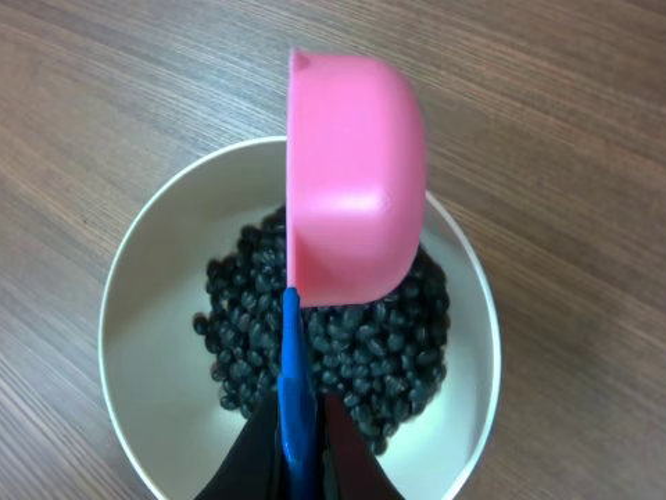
Can you estimate how far pixel (101,277) is from pixel (53,217)? Answer in inches. Use a full sentence.
Measured point to point, pixel (53,217) and pixel (101,277) are 2.7 inches apart.
Is the distance from the camera to pixel (53,217) smaller than the distance from the camera to pixel (508,102)?
No.
Checking: how far is pixel (101,277) from my camera right now? Answer in inches. Use a full sentence.
The distance from the camera to pixel (101,277) comes out to 12.7 inches.
Camera distance of pixel (655,359)? Answer in inches. Use a full sentence.
Pixel (655,359) lies at roughly 9.2 inches from the camera.
Nearer to camera: pixel (407,318), or pixel (35,431)? Use a full sentence.
Weighing pixel (407,318) against pixel (35,431) for camera distance, the nearer is pixel (407,318).
How far do you reckon pixel (42,414) is from pixel (655,359)? Answer in inches. Use a full sentence.
The 3D distance between pixel (42,414) and pixel (655,359) comes to 15.8 inches.
What's the range from the camera to pixel (42,414)? Answer in inches. Use a full sentence.
The photo places pixel (42,414) at a depth of 13.0 inches.
